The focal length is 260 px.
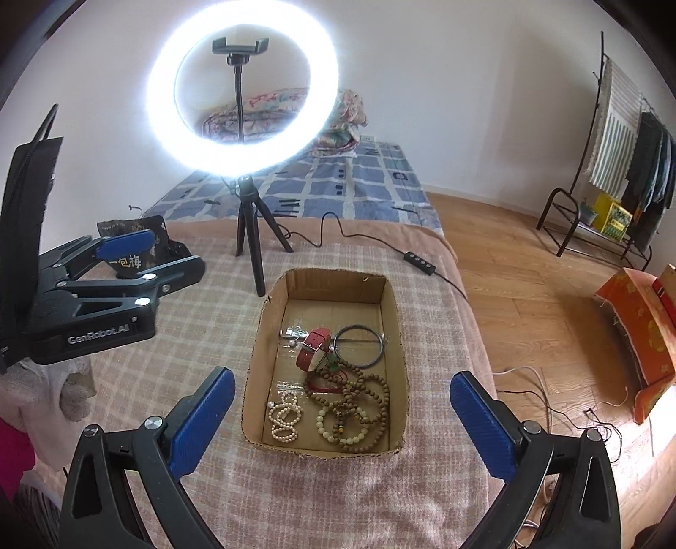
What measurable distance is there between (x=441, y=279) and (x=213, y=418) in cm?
47.6

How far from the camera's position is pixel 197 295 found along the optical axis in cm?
42.9

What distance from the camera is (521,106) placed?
1028 millimetres

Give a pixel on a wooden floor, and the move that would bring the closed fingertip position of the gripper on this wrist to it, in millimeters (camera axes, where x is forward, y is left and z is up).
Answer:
(528,296), offset (811, -842, 24)

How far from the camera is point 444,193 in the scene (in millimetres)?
1612

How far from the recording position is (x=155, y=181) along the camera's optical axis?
74.6 centimetres

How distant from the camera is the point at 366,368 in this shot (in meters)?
0.35

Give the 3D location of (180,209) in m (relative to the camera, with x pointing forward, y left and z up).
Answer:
(0.706, 0.523, 0.277)

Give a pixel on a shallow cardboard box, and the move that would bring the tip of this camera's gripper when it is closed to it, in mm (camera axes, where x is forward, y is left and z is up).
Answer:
(393, 313), offset (220, -72, 10)

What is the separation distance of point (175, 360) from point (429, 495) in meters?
0.40

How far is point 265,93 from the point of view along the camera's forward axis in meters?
0.88

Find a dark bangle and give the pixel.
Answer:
(359,345)

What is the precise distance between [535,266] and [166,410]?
1569 mm

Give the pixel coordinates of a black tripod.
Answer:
(249, 237)

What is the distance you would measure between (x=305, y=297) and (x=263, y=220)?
0.977 feet

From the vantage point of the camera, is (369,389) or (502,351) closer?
(369,389)

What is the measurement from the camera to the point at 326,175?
35.04 inches

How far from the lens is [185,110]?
0.78m

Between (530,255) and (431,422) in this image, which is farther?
(530,255)

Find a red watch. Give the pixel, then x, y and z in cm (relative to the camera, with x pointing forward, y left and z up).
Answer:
[312,347], at (30.5, 3.3, -6.5)

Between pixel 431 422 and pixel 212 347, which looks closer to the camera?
pixel 431 422

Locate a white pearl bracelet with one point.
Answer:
(285,416)

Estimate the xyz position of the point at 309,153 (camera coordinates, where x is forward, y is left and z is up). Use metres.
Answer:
(1.044, 0.139, 0.627)
